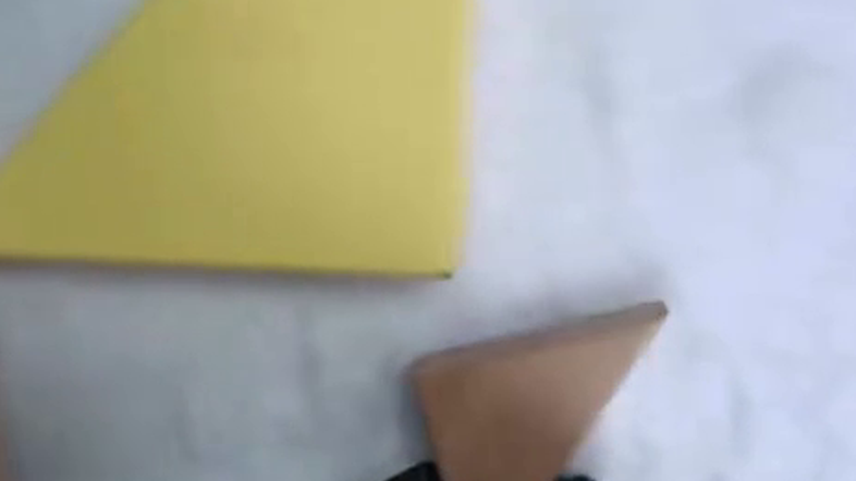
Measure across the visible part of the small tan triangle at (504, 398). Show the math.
True size ~ 2.2 cm
Edge pixels: (438, 351), (575, 448)
Size in the image = sqrt((575 - 438)**2 + (448 - 351)**2) = 168 px
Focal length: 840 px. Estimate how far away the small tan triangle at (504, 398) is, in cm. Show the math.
Distance from the camera = focal length * true size / size in the image = 840 * 2.2 / 168 = 11.0 cm
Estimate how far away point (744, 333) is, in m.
0.11
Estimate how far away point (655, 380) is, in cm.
11.2
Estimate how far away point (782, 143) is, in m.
0.10
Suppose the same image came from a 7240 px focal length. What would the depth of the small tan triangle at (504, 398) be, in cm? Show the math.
Distance from the camera = focal length * true size / size in the image = 7240 * 2.2 / 168 = 94.8 cm
